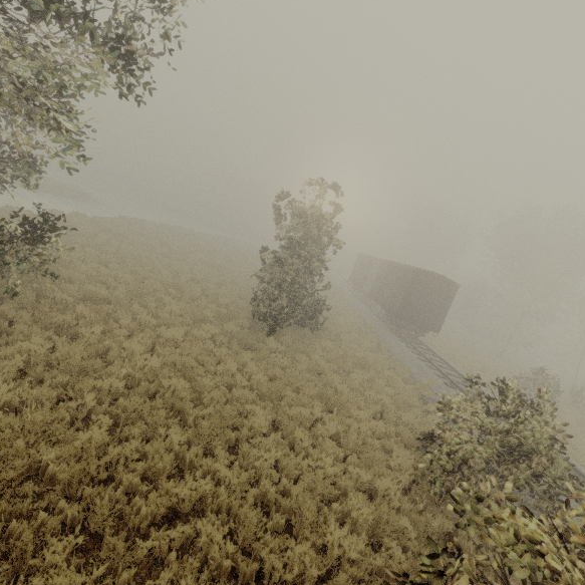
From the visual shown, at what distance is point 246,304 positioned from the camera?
1770cm

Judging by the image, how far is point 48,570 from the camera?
12.3 ft

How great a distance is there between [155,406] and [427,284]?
1936 cm

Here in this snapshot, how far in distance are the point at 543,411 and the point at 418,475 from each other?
3.09 metres

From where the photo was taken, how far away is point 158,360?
27.7ft

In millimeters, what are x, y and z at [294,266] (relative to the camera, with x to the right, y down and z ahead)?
(110, -1172, 14188)

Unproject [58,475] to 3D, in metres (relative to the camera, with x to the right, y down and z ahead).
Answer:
(-3.26, 2.54, 4.65)

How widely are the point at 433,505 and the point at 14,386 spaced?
8.65 meters

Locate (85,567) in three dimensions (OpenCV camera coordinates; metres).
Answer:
(-2.61, 3.47, 4.24)

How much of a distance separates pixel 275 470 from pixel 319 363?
6.46 meters

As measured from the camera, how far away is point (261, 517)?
574 cm

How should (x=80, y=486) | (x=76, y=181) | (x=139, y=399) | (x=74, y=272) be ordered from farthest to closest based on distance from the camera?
(x=76, y=181) → (x=74, y=272) → (x=139, y=399) → (x=80, y=486)

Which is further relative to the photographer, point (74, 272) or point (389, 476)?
point (74, 272)

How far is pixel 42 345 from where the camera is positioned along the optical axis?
8379 millimetres

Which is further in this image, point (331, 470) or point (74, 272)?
point (74, 272)

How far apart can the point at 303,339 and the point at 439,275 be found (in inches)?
464

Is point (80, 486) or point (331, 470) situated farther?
point (331, 470)

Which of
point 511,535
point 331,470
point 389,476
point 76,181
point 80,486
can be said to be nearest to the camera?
point 511,535

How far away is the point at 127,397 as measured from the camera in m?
7.57

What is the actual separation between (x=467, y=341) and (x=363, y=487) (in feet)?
108

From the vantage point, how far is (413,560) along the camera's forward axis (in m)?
5.73
